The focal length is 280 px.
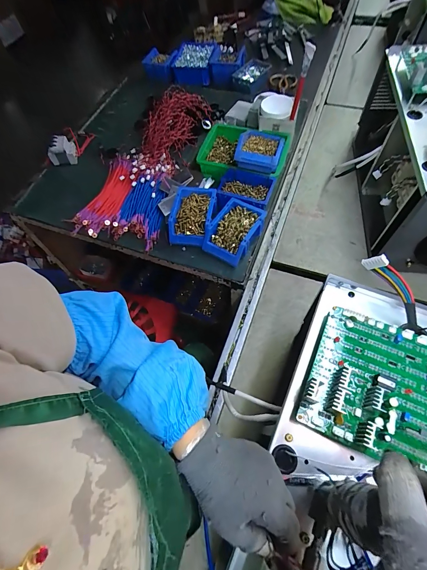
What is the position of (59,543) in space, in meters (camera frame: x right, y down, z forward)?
(-0.086, 0.144, 0.157)

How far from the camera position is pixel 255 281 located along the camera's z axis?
722mm

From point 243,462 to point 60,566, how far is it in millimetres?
167

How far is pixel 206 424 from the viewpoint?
30.4 centimetres

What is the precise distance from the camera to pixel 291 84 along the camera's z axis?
1.02 metres

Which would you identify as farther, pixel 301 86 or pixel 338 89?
pixel 338 89

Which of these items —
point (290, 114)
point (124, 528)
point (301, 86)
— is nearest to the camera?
point (124, 528)

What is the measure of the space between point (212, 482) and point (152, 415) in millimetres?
82

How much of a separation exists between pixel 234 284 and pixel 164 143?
488 millimetres

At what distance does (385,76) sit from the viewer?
0.72 meters

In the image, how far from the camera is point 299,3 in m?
1.28

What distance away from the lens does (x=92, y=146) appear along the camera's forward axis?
920 mm

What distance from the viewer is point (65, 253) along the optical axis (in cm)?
112.4

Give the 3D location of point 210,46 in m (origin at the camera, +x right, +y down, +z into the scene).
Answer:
(-0.010, -0.886, 1.052)

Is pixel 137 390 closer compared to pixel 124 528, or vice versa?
pixel 124 528

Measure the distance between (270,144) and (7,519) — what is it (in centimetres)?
85.4

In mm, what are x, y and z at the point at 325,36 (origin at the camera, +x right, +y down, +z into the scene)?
(457, -1018, 1155)

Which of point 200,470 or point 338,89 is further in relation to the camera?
point 338,89

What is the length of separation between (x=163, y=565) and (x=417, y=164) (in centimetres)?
66.9

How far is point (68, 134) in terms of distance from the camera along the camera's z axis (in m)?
0.93

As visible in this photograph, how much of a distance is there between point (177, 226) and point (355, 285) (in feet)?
1.50

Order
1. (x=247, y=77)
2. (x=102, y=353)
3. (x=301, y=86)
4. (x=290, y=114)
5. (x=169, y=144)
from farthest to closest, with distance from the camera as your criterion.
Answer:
(x=247, y=77), (x=169, y=144), (x=290, y=114), (x=301, y=86), (x=102, y=353)

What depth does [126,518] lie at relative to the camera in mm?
184
